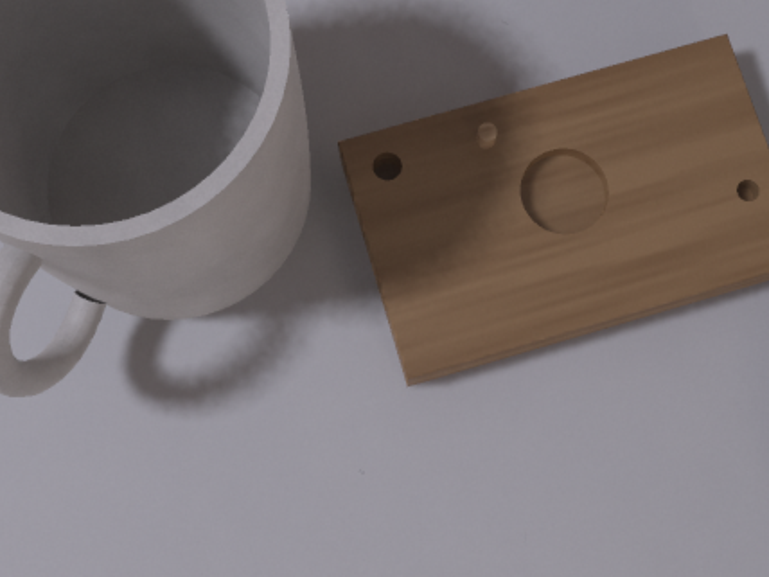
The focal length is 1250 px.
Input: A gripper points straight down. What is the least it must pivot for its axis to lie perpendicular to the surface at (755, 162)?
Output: 0 deg
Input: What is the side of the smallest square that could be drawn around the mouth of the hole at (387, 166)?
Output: 9 millimeters
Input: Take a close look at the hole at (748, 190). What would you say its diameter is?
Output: 7 millimeters
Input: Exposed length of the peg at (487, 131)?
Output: 8 millimeters
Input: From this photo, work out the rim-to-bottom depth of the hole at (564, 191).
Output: 7 millimeters
